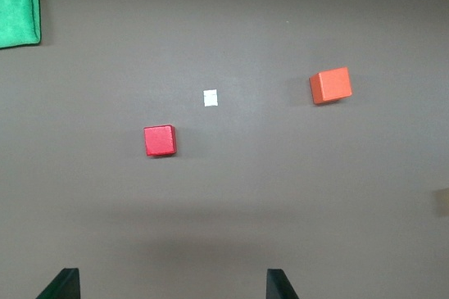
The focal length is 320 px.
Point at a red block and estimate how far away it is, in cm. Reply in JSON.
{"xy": [160, 137], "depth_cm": 55.0}
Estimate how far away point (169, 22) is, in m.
0.58
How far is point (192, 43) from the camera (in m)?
0.58
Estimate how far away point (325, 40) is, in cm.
57.1
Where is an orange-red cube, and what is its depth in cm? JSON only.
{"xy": [331, 85], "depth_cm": 53.1}
